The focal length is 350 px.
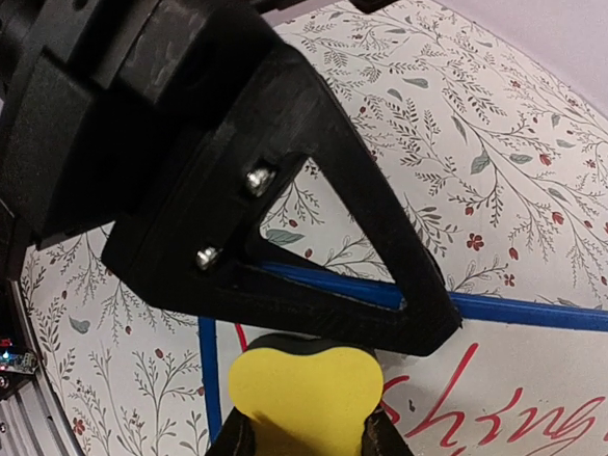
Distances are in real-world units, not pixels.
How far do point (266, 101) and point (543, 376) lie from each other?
0.115 metres

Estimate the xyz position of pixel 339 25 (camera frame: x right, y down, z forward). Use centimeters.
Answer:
(5.1, -28.9, 44.8)

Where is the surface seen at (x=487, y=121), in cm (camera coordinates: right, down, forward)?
(20.7, -12.1, 35.1)

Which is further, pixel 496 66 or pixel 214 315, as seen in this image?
pixel 496 66

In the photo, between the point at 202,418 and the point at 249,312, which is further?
the point at 202,418

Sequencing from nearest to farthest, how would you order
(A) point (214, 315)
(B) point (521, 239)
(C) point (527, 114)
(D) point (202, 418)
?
(A) point (214, 315)
(D) point (202, 418)
(B) point (521, 239)
(C) point (527, 114)

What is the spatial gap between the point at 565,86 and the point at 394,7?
0.944ft

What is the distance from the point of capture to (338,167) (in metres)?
0.069

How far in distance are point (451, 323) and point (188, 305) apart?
0.216ft

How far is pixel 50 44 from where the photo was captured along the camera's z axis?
0.126ft

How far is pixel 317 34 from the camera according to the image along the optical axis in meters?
0.438

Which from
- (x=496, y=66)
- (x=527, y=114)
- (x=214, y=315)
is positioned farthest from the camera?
(x=496, y=66)

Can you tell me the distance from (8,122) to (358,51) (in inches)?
17.46

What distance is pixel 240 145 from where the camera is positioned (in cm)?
6.5

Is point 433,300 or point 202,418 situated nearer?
point 433,300

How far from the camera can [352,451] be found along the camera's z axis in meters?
0.081

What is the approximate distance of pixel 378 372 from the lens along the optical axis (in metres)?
0.080

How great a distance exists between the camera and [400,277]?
0.263ft

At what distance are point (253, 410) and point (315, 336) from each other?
0.082 ft

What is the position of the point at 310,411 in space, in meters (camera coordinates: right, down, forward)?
(0.002, 0.046, 0.080)

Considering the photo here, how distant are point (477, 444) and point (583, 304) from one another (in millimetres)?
238

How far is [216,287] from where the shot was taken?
7.8cm

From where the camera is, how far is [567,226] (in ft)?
0.935
